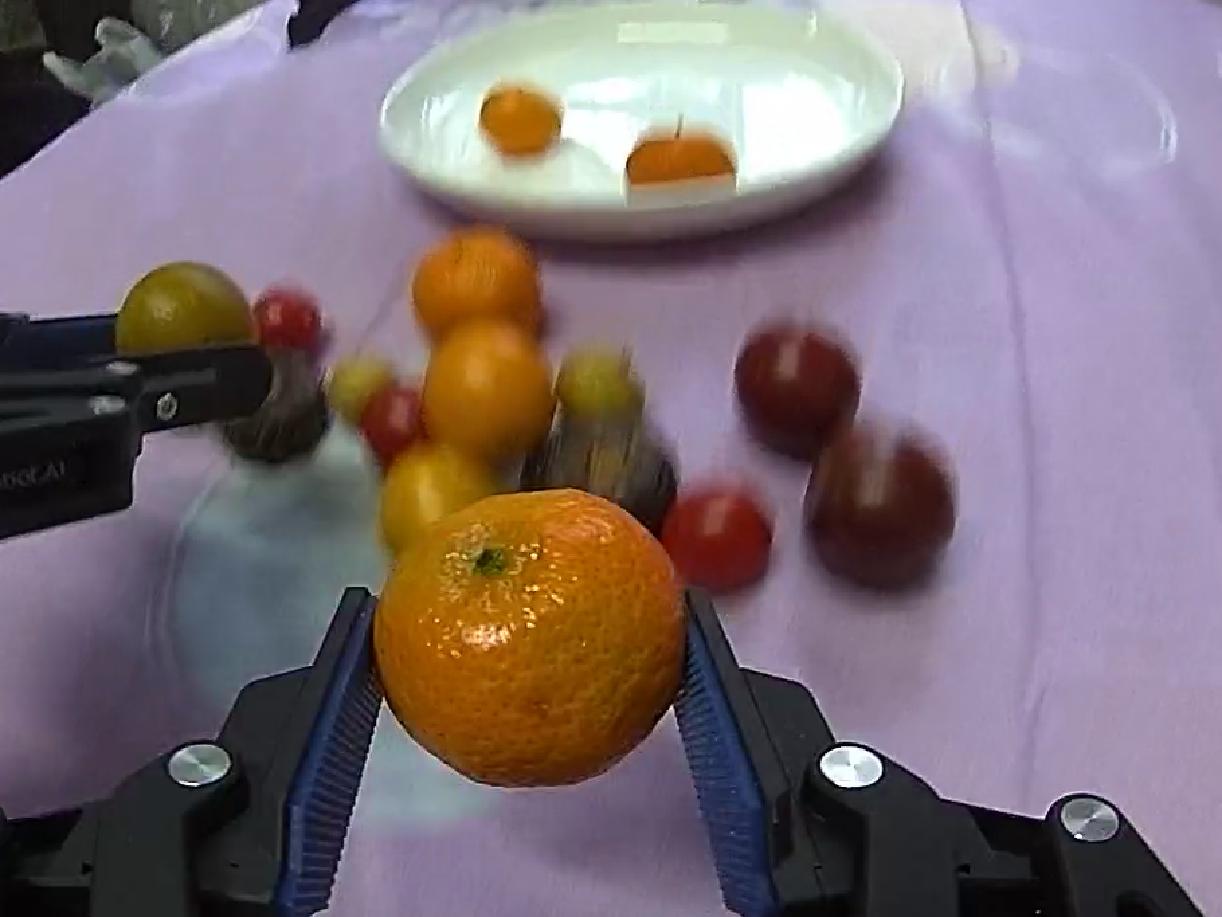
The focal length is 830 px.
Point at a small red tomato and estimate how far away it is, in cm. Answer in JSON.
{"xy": [713, 531], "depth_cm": 20.1}
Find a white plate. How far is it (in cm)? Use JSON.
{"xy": [803, 94], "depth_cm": 39.5}
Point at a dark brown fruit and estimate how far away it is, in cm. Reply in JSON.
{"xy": [877, 513], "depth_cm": 18.7}
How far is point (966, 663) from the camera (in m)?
0.180
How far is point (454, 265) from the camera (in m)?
0.280
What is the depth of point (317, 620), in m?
0.226
